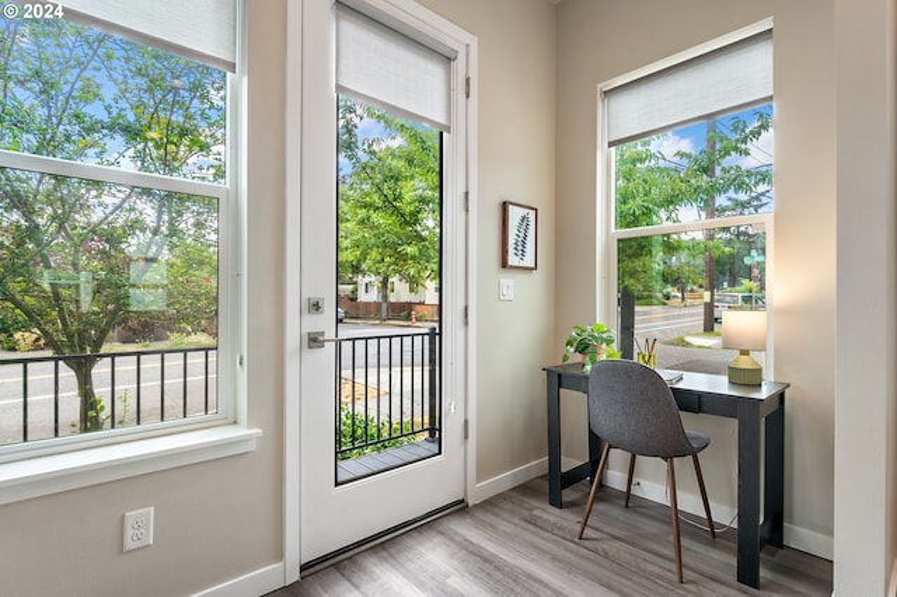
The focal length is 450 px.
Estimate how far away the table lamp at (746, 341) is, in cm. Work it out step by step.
Opposite edges: (744, 310), (743, 385)
Actual span ≈ 34.6 cm
Span in the image = √((744 − 743)² + (385 − 310)²) = 75 px
Distance from the camera = focal length × actual span / span in the image = 450 × 34.6 / 75 = 207.6 cm
